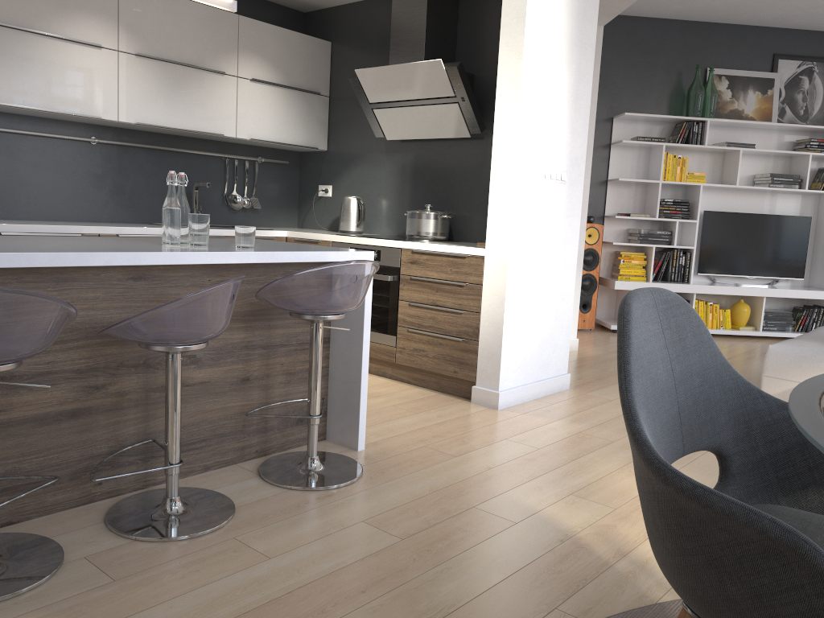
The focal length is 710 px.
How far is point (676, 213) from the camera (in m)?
6.90
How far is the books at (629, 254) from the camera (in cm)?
698.8
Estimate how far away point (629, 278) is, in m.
6.96
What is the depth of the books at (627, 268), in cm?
699.0
